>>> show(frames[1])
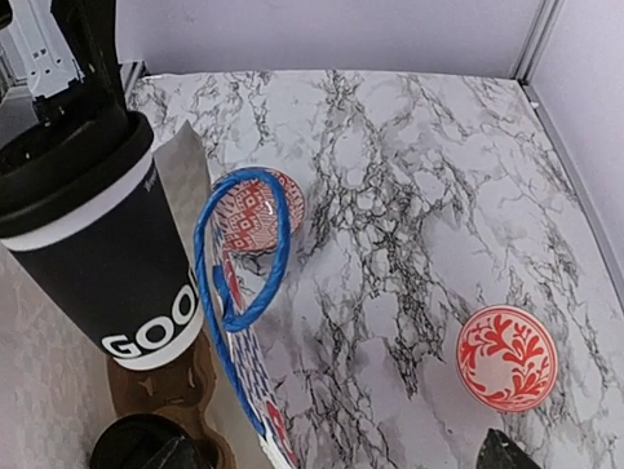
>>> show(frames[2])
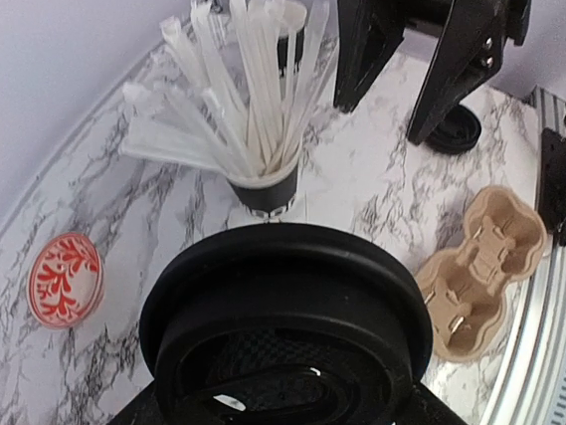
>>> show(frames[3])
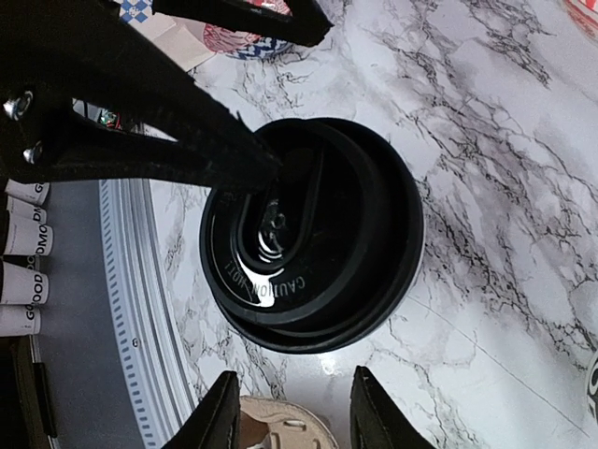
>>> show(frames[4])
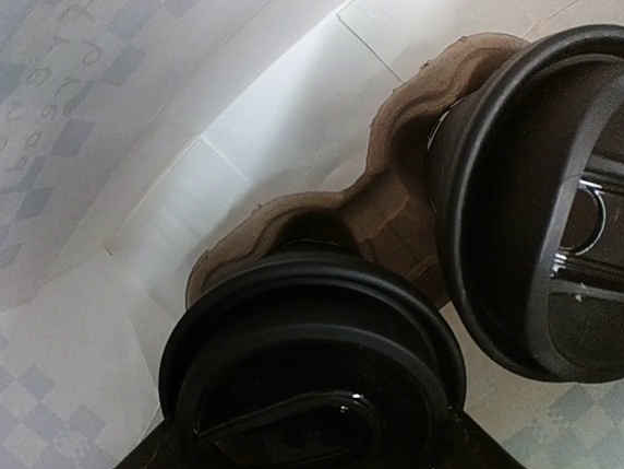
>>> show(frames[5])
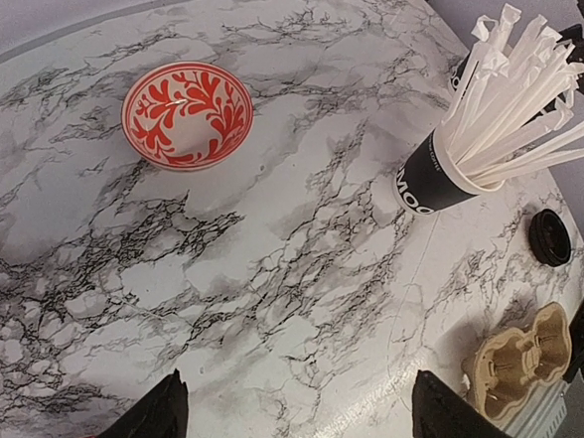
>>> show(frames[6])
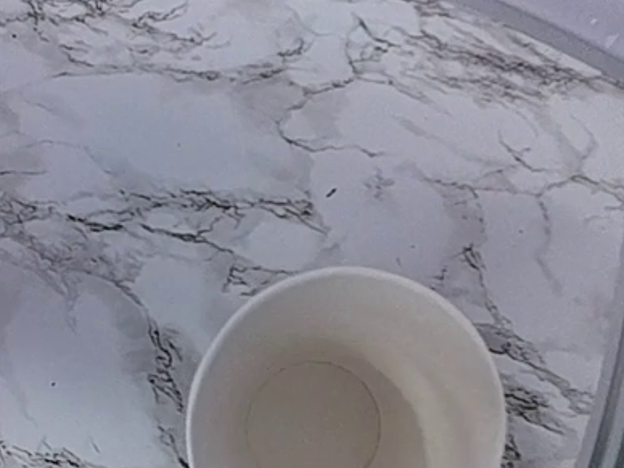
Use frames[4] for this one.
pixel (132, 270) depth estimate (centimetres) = 21.2
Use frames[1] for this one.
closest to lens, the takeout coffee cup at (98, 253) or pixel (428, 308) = takeout coffee cup at (98, 253)
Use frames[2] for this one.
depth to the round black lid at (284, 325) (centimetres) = 6.6
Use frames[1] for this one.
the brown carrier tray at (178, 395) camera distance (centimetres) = 42.3
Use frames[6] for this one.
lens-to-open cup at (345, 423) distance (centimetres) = 23.5
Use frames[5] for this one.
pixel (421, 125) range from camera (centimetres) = 42.2
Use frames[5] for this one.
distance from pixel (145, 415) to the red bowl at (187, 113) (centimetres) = 29.6
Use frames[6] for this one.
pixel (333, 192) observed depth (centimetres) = 28.4
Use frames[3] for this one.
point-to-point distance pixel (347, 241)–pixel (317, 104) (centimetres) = 20.5
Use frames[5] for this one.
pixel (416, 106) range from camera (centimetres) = 43.2
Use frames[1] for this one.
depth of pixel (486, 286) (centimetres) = 51.3
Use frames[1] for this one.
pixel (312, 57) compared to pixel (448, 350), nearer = pixel (448, 350)
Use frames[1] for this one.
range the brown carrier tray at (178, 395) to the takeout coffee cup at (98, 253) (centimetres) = 31.0
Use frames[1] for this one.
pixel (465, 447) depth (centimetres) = 40.6
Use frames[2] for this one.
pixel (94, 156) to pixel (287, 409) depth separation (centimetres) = 38.5
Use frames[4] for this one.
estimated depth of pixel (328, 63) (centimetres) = 17.9
